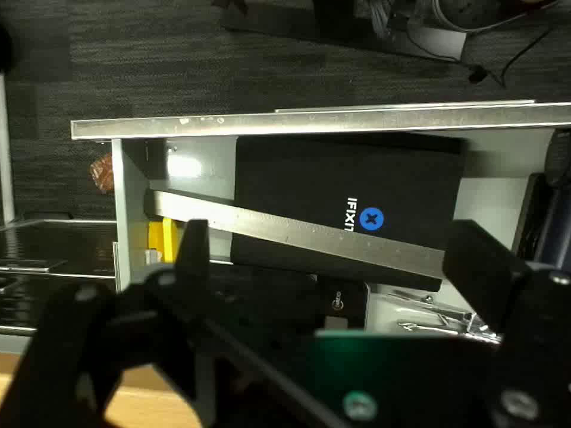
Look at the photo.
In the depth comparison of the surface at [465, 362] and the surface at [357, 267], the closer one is the surface at [465, 362].
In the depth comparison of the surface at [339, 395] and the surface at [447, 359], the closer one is the surface at [339, 395].
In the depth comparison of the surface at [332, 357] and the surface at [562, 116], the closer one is the surface at [332, 357].
